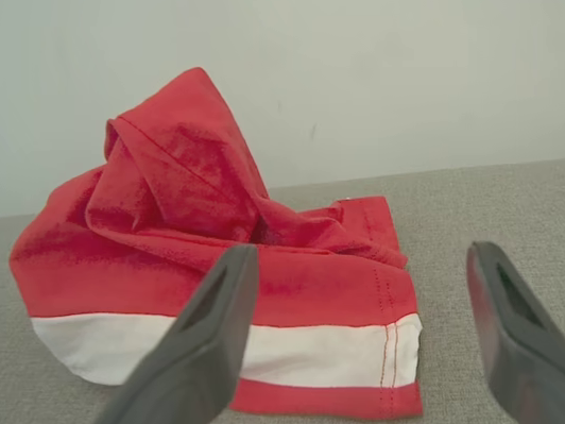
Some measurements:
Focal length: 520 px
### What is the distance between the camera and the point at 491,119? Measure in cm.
57.6 centimeters

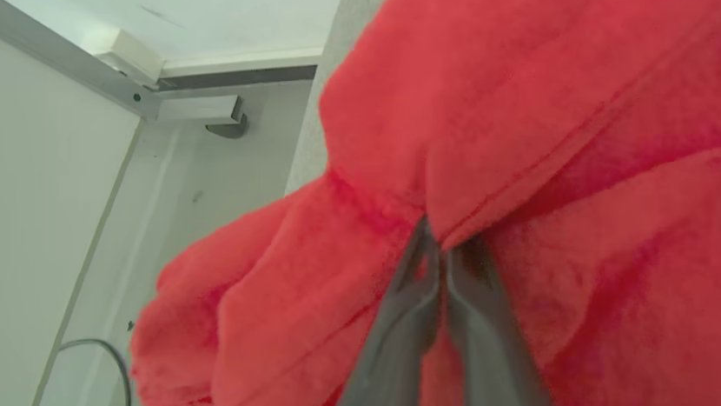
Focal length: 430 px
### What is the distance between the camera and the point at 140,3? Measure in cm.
60.9 centimeters

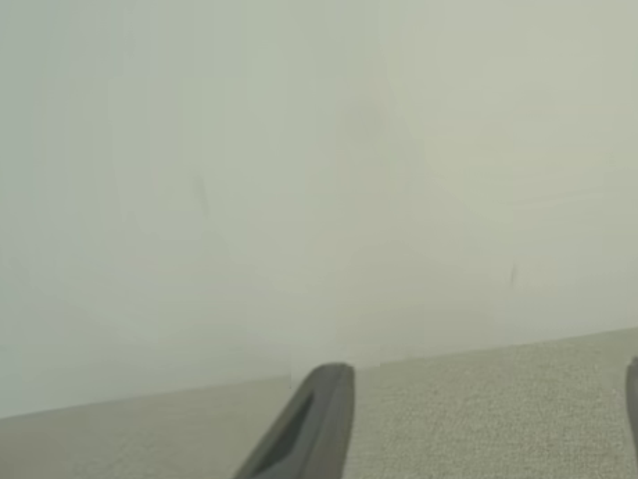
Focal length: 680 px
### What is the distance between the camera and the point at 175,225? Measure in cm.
72.4 centimeters

